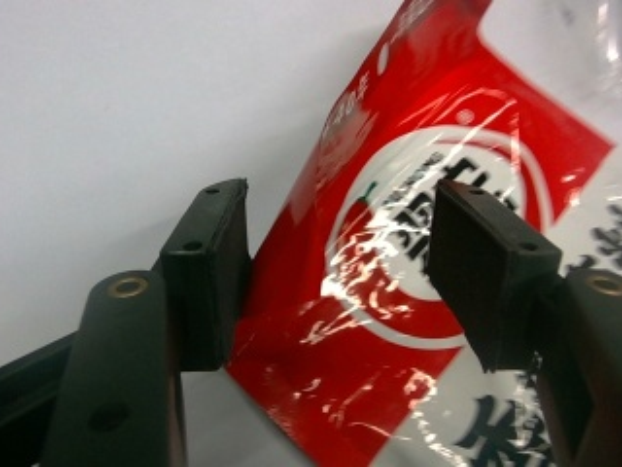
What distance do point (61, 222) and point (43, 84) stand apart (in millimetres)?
51

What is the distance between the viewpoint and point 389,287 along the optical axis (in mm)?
120

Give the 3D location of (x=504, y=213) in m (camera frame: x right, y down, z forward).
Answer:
(0.041, -0.004, 0.089)

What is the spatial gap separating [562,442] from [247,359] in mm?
68

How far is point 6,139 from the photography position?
125mm

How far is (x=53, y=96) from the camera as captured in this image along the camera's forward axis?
0.439 ft

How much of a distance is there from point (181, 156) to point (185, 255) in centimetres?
6.6

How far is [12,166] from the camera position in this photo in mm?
122

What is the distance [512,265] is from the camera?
0.08 metres

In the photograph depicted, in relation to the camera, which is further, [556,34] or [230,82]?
[556,34]

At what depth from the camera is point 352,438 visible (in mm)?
102

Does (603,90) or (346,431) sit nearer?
(346,431)

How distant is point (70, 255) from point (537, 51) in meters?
0.19

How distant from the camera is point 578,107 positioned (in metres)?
0.17

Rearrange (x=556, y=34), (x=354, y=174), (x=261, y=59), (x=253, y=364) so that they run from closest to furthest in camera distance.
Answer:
(x=253, y=364) → (x=354, y=174) → (x=261, y=59) → (x=556, y=34)

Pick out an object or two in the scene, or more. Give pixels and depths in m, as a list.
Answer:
- red packet (486,127): 0.146 m

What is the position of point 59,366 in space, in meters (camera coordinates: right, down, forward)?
(-0.041, 0.022, 0.069)

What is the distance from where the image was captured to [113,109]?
5.32 inches
